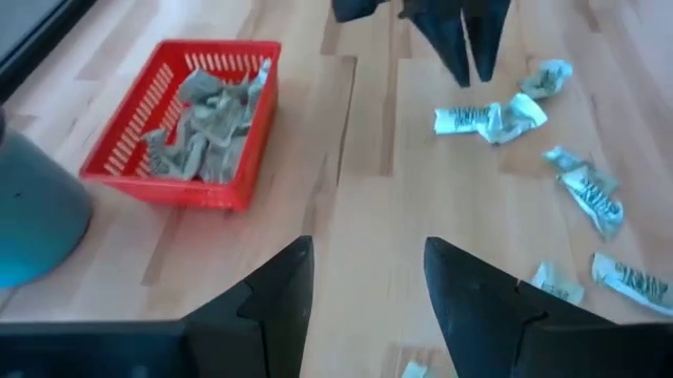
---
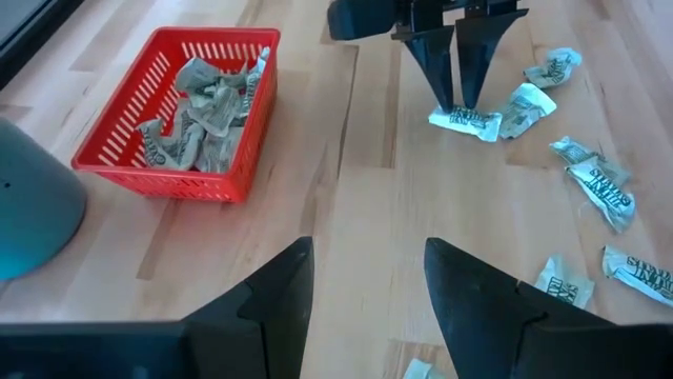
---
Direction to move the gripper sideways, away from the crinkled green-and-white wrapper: left.
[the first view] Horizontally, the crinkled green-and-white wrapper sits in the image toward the right.
